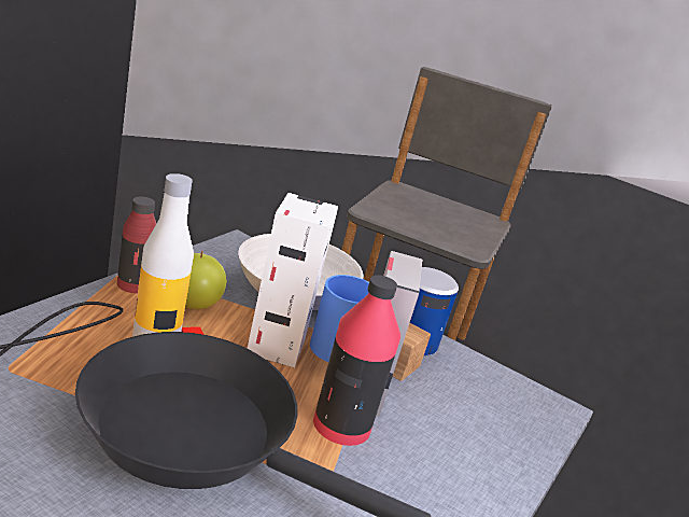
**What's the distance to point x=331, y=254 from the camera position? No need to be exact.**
About 120 cm

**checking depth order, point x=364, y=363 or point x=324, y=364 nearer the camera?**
Point x=364, y=363

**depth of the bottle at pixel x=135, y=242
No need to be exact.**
About 100 cm

